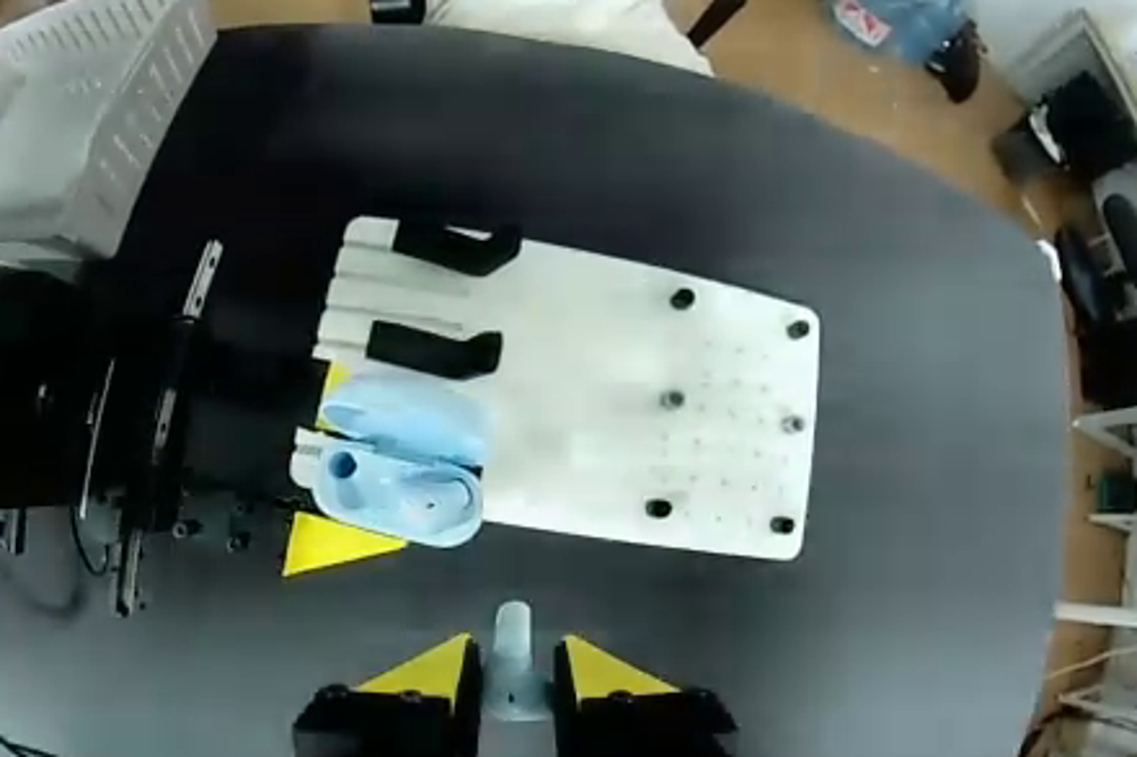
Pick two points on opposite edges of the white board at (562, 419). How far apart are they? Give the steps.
Real span ≈ 15.6 cm
Edge pixels: (546, 527), (589, 254)
Span in pixels = √((589 − 546)² + (527 − 254)²) = 276 px
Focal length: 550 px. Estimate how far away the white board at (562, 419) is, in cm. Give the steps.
Depth = focal length × real span ÷ span in pixels = 550 × 15.6 ÷ 276 = 31.1 cm
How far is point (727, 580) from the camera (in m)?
0.301
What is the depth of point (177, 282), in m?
0.282
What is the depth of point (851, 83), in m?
1.235
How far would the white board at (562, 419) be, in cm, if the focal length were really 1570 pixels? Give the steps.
Depth = focal length × real span ÷ span in pixels = 1570 × 15.6 ÷ 276 = 88.7 cm
